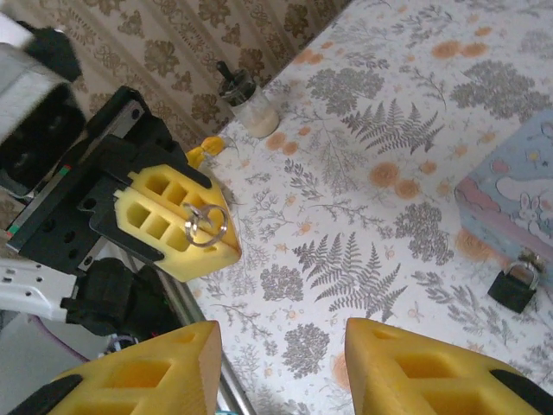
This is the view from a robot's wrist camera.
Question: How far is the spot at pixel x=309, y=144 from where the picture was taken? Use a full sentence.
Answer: The estimated depth of the spot at pixel x=309, y=144 from the camera is 55.9 cm.

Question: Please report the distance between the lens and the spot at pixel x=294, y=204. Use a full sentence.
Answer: As far as I can tell, the spot at pixel x=294, y=204 is 51.2 cm from the camera.

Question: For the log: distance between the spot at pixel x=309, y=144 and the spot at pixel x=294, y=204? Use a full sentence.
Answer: The estimated distance from the spot at pixel x=294, y=204 to the spot at pixel x=309, y=144 is 11.3 cm.

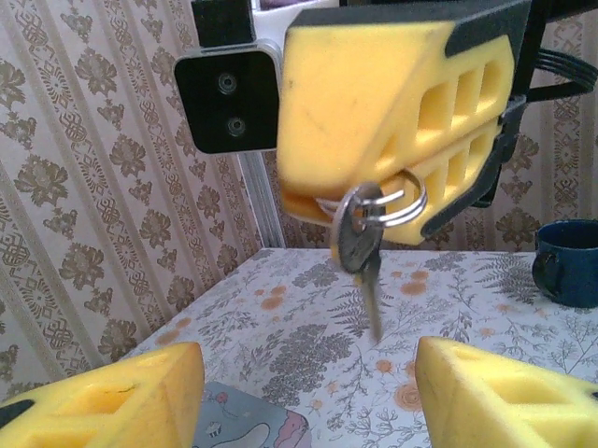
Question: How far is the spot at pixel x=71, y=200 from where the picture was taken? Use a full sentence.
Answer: The estimated depth of the spot at pixel x=71, y=200 from the camera is 53.9 cm.

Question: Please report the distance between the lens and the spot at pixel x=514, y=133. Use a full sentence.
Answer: As far as I can tell, the spot at pixel x=514, y=133 is 10.2 cm from the camera.

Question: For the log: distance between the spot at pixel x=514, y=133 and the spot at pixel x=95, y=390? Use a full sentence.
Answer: The estimated distance from the spot at pixel x=95, y=390 to the spot at pixel x=514, y=133 is 12.1 cm.

